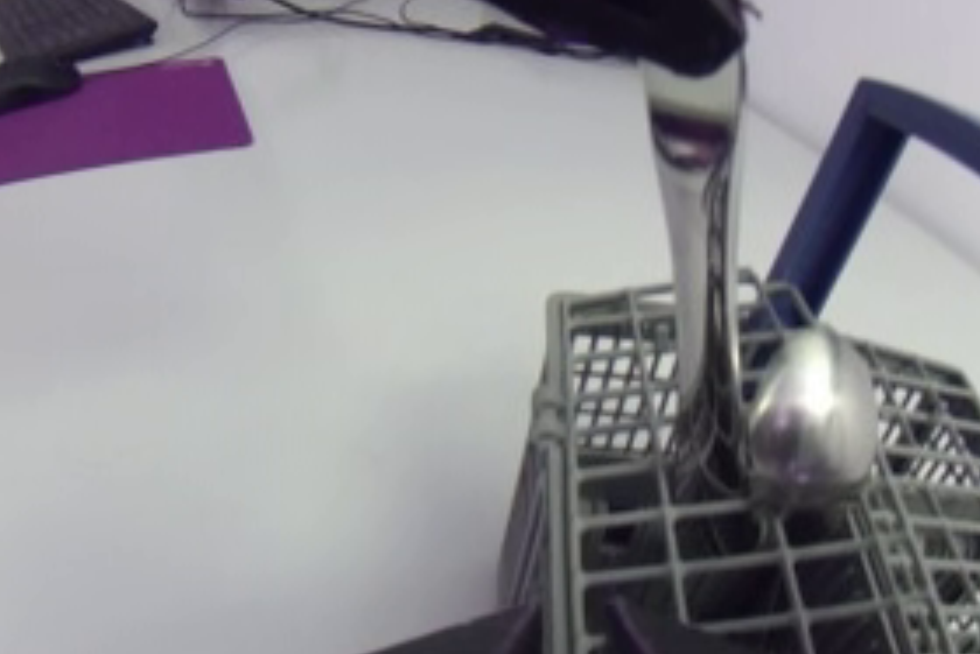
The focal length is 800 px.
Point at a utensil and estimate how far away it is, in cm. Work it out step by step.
Position in the image: (813, 414)
Edge pixels: (812, 327), (812, 505)
Apparent size = 505 - 327 = 178 px
Real size ≈ 4.1 cm
Depth = focal length × real size / apparent size = 800 × 4.1 / 178 = 18.4 cm
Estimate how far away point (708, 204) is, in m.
0.117
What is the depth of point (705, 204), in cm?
11.7
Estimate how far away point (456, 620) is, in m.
0.283
